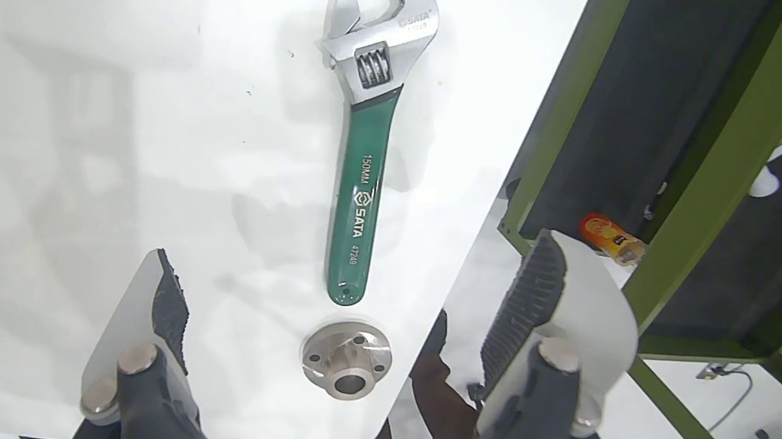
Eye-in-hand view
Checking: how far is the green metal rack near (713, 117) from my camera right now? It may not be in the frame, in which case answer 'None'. Approximately 68.4 centimeters.
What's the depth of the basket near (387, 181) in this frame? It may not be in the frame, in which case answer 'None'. None
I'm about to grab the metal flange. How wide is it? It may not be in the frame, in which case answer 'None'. Approximately 4.7 centimeters.
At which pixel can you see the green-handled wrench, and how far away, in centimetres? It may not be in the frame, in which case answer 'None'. (368, 153), 15.3 centimeters
